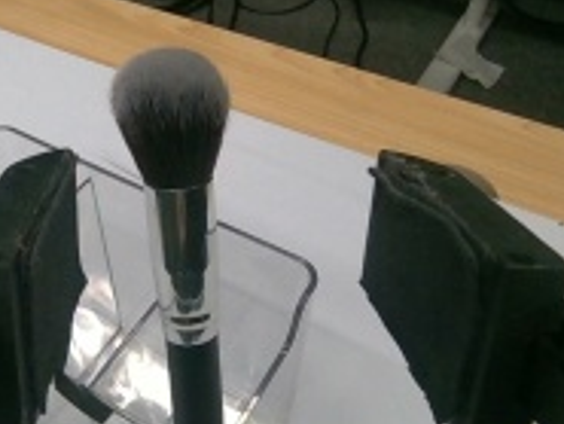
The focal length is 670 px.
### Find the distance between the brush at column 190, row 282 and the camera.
19.1 centimetres.

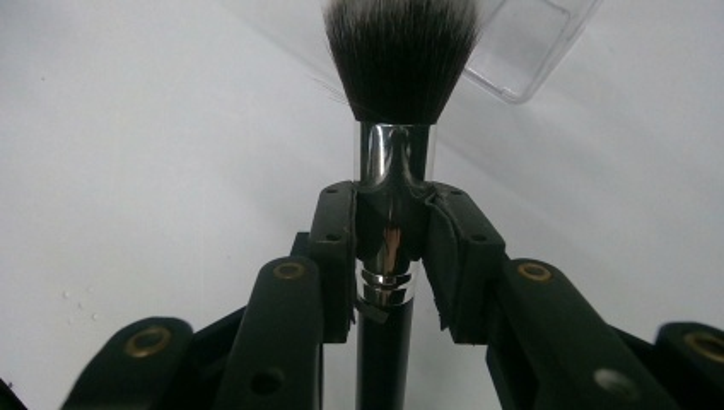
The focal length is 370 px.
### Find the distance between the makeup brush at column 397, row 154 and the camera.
9.0 centimetres.

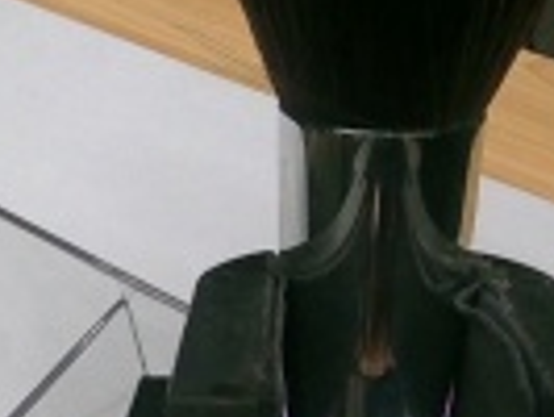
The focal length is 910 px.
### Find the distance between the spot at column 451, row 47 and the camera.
8.5 centimetres.

